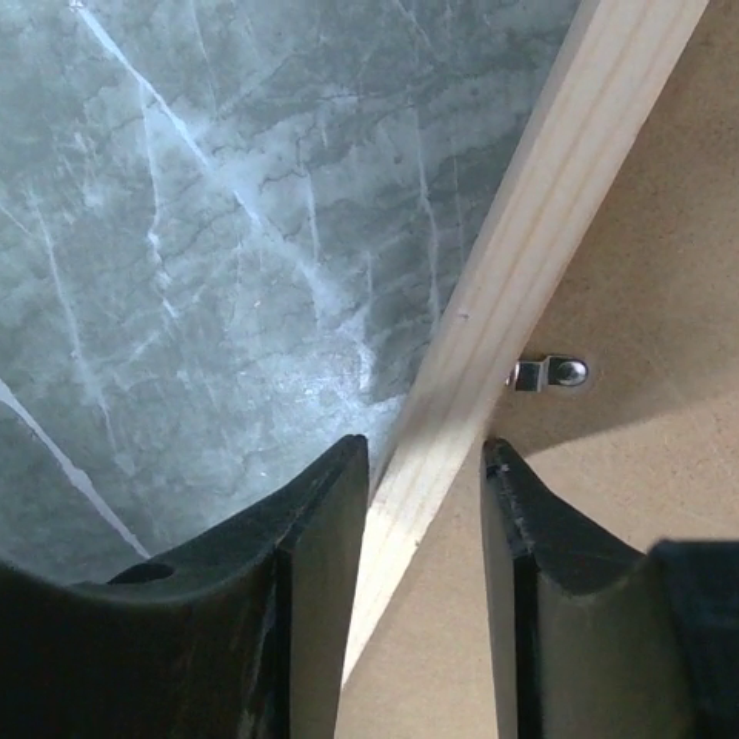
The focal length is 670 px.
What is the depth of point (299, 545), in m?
0.086
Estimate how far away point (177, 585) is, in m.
0.068
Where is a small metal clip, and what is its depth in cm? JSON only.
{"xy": [561, 370], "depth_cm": 14.2}
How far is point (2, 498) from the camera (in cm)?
18.9
